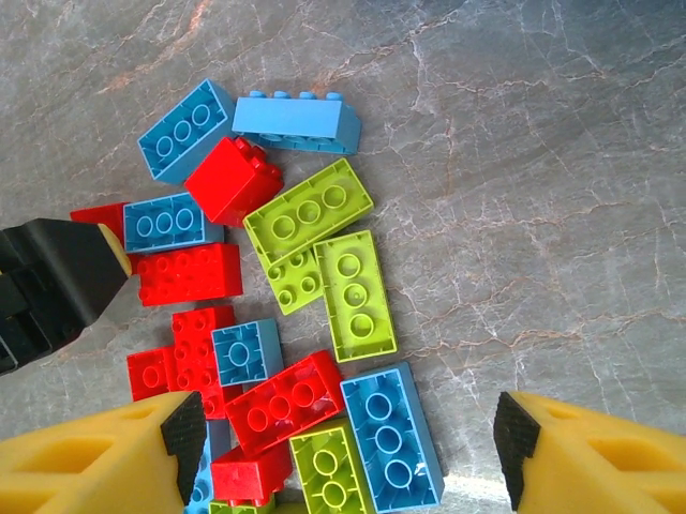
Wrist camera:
Carrying the lime-green lego brick at (358, 311) to the red lego brick at (234, 181) means a horizontal move to the left in the frame.
To get to the spot where the blue brick at (382, 398) is, the lime-green lego brick at (358, 311) should go, by the camera's axes, 0.012 metres right, 0.043 metres down and 0.012 metres back.
Vertical direction of the red lego brick at (234, 181) from the blue brick at (382, 398) in the frame: up
